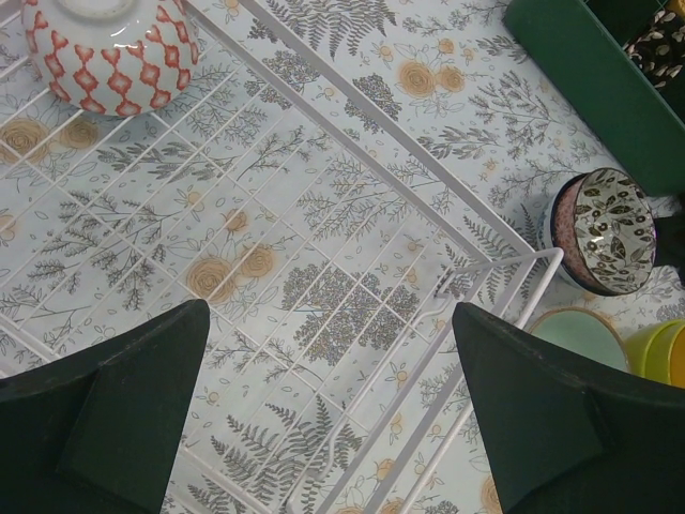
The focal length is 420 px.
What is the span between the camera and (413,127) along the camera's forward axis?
0.419 metres

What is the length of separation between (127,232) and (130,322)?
0.235 ft

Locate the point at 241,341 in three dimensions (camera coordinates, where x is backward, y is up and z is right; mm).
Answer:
(-345, -66, -76)

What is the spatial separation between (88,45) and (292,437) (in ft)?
1.040

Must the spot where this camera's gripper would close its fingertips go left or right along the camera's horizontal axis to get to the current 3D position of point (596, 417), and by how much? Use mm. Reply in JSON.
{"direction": "right", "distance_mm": 46}

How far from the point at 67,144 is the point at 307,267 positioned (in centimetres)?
21.8

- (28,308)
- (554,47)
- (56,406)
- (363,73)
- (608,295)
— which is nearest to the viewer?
(56,406)

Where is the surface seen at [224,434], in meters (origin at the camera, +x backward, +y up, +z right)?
(-0.331, -0.137, -0.087)

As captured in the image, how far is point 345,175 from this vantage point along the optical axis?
1.285ft

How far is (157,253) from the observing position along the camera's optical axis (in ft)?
1.111

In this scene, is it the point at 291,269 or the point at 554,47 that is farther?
the point at 554,47

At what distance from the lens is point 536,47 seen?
18.01 inches

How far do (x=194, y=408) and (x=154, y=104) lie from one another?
0.762ft

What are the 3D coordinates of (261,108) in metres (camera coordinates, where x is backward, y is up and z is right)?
(-0.380, 0.138, -0.066)

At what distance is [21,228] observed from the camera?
315 mm

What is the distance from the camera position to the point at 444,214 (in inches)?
16.27

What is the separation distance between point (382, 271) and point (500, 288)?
0.414 ft

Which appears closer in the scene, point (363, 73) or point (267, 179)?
point (267, 179)

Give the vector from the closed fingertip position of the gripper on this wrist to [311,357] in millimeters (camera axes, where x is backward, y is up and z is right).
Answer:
(-209, -64, -17)

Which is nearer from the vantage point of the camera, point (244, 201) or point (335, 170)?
point (244, 201)

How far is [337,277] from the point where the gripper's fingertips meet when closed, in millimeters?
225

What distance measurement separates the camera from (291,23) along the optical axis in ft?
1.318

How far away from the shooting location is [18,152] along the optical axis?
1.060 feet

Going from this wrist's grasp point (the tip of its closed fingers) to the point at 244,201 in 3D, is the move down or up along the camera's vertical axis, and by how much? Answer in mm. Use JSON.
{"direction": "up", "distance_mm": 69}

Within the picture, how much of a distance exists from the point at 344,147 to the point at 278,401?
21.6 centimetres

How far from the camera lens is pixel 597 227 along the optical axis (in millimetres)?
427

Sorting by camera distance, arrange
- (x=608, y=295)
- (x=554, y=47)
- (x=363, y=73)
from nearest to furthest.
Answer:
(x=608, y=295) → (x=363, y=73) → (x=554, y=47)
